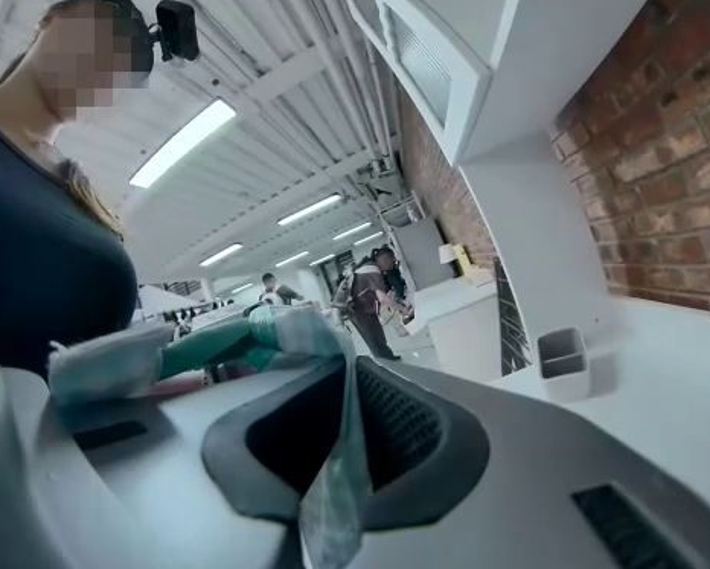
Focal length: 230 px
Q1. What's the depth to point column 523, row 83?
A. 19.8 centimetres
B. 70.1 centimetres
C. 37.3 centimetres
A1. A.

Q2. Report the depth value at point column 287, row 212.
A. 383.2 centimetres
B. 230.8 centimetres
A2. A.

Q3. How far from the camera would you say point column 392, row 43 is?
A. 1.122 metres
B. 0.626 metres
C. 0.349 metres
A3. C.

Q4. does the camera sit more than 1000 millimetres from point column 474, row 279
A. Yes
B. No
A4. A.

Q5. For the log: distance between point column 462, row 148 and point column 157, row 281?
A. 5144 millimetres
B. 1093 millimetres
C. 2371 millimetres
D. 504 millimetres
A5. A.

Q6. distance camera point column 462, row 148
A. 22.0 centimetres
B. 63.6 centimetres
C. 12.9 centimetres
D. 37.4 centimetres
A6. D.

